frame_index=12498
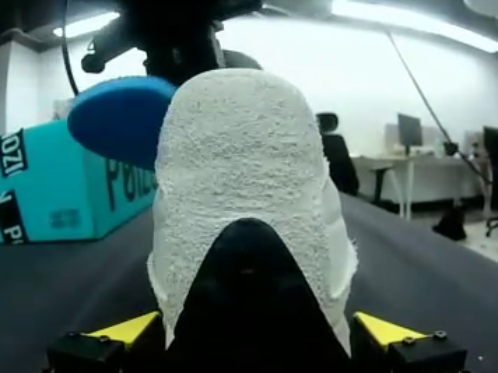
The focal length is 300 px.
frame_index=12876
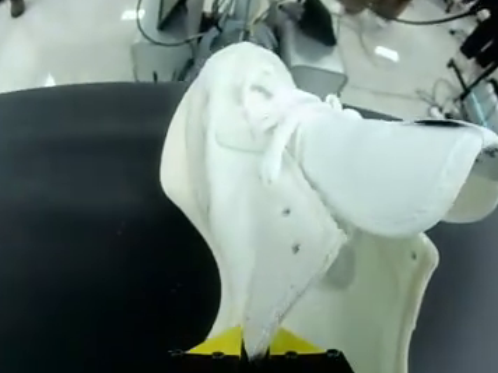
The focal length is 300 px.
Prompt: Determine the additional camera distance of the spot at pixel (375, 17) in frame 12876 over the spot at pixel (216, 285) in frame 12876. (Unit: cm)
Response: 156.5cm

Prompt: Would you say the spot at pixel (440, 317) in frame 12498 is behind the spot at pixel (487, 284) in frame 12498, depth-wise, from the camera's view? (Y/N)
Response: N

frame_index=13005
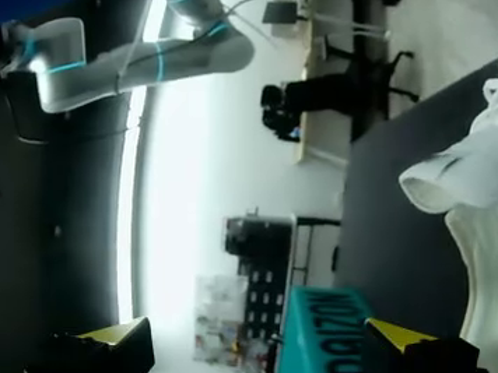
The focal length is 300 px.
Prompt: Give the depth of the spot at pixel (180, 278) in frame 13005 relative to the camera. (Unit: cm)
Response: 330.1cm

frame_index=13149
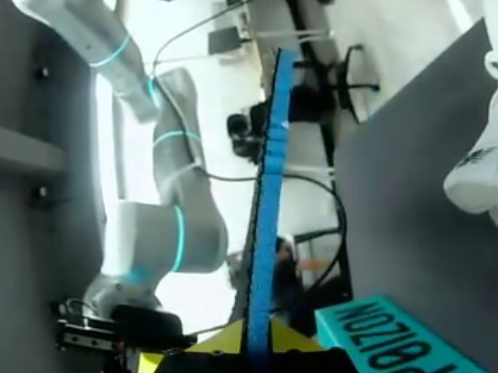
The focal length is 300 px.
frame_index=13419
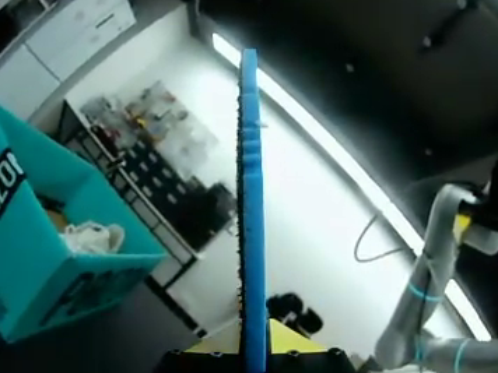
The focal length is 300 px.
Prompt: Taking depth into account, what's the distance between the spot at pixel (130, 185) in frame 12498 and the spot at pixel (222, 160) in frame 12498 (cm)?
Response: 41.4cm

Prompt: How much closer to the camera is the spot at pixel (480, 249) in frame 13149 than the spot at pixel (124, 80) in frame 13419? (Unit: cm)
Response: 317.8cm

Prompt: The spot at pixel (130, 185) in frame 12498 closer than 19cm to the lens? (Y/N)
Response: N

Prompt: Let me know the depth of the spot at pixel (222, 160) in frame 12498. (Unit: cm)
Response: 9.7cm

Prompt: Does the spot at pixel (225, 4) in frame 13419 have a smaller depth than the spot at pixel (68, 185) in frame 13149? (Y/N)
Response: N

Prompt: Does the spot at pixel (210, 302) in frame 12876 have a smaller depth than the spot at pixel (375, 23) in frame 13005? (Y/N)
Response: Y

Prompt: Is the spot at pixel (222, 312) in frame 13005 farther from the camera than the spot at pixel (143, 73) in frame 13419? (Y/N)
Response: N

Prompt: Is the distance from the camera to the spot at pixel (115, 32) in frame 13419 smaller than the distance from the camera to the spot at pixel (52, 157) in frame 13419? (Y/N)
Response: N

